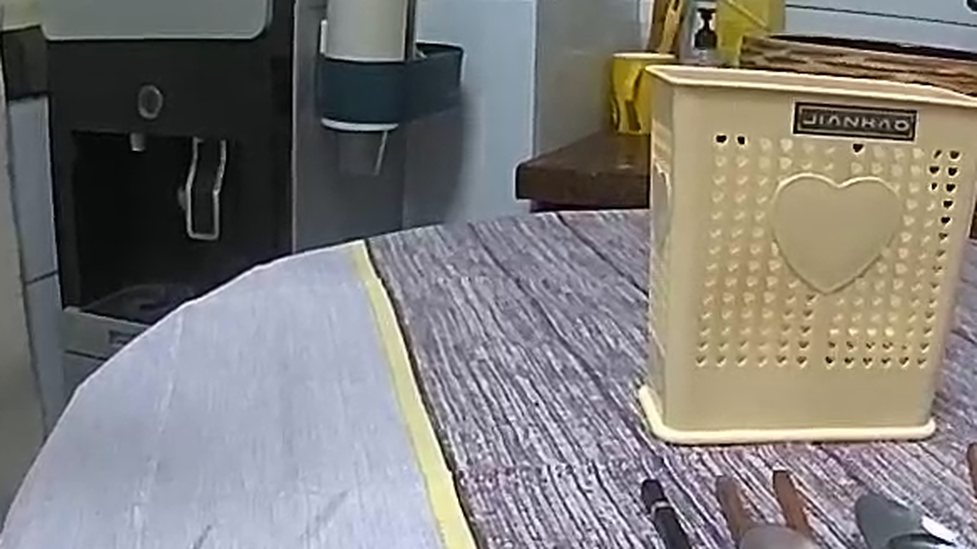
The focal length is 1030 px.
With the gripper opened to 210 millimeters, will the cream perforated utensil holder fit between the fingers? -> yes
Can you estimate how far the cream perforated utensil holder at (808,203) is from the black chopstick at (659,506)? -> 136 millimeters
